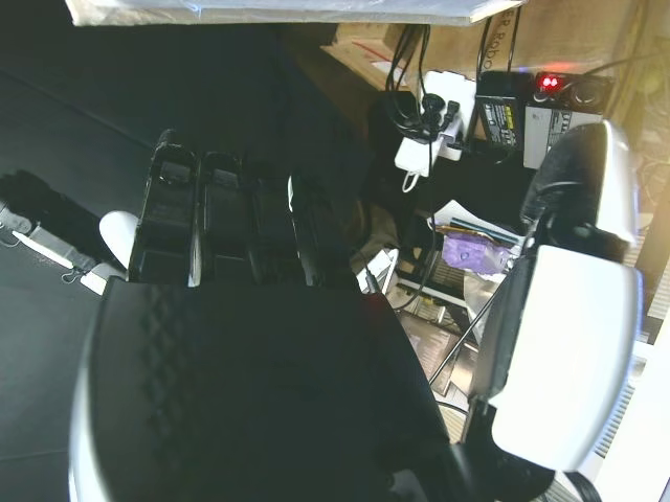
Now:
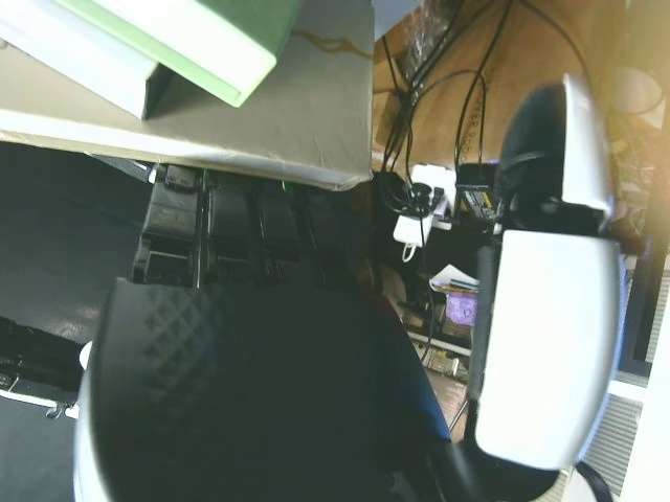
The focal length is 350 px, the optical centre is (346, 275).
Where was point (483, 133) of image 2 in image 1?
[516, 34]
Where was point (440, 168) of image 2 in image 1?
[458, 77]
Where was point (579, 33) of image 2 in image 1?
out of view
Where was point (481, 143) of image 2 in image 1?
[512, 46]
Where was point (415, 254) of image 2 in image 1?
[416, 185]
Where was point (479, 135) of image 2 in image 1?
[512, 37]
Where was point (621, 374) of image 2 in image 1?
hidden
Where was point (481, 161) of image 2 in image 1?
[509, 68]
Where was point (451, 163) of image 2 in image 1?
[472, 71]
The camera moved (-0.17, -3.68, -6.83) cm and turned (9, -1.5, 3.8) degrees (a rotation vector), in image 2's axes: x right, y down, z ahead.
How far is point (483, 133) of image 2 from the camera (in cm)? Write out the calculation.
Same point in image 1: (516, 34)
Lens distortion: too large to triangulate
Depth ≈ 59.2 cm
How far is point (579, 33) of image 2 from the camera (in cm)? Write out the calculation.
Same point in image 1: out of view, so can't triangulate
Depth ≈ 55.4 cm
